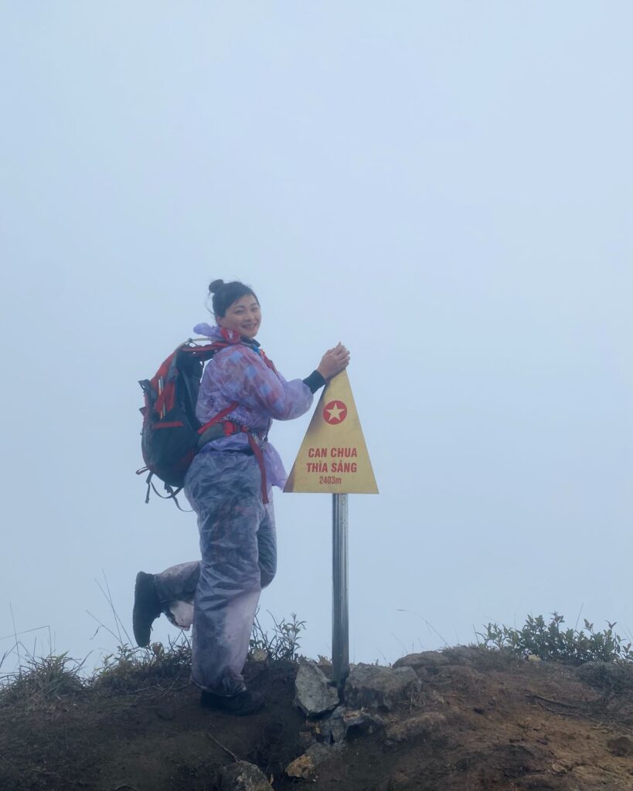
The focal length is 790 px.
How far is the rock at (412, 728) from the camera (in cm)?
382.8
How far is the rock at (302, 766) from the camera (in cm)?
386.5
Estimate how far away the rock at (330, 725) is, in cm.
413.3
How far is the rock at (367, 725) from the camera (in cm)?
403.9
